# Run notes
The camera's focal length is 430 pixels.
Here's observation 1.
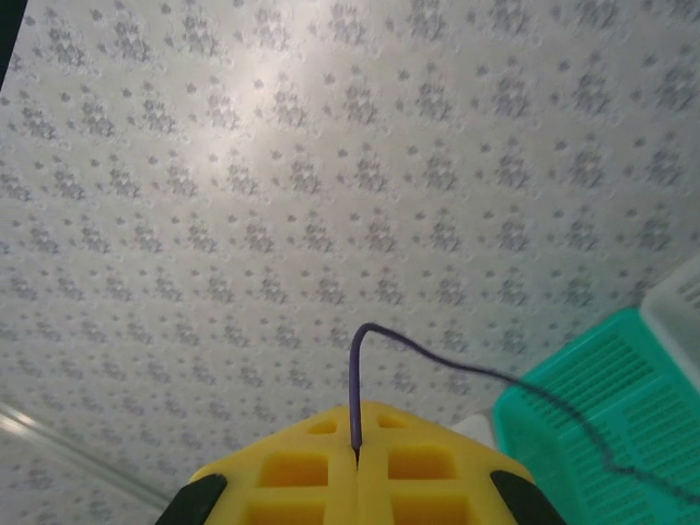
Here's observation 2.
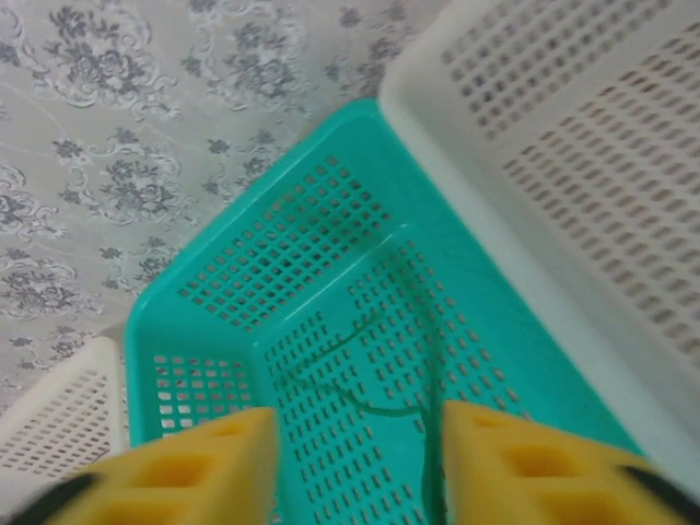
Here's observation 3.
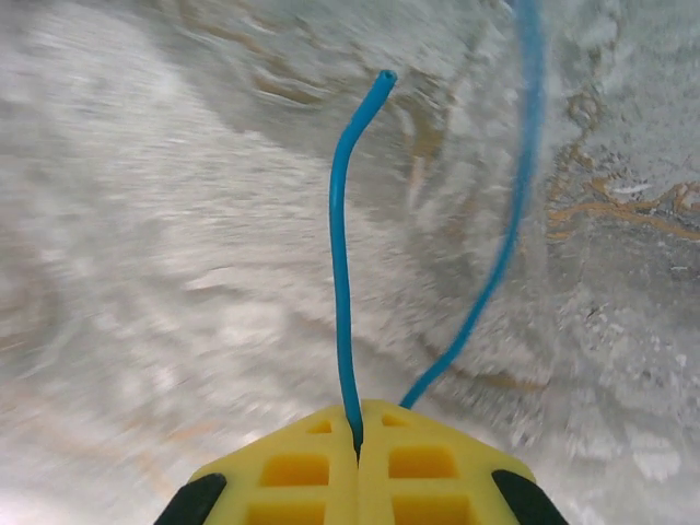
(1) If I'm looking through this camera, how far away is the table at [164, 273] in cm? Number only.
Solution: 14.9
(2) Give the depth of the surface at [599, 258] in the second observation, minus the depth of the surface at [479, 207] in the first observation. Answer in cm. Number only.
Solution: -28.9
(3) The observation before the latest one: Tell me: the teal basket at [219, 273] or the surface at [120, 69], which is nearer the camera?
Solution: surface at [120, 69]
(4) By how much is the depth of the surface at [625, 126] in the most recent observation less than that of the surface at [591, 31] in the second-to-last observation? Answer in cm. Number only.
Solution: 15.8
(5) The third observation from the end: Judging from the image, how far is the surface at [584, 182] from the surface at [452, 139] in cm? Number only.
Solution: 17.0
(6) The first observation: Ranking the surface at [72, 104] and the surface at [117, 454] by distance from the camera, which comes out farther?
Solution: surface at [117, 454]
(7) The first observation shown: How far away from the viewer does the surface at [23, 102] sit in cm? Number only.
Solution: 55.8
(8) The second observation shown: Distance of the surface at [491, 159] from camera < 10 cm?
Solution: no
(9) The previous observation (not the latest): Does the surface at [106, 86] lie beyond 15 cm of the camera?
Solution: yes
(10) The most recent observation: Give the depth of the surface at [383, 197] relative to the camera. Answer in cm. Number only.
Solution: 13.8
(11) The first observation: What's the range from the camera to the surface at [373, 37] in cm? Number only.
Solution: 47.5
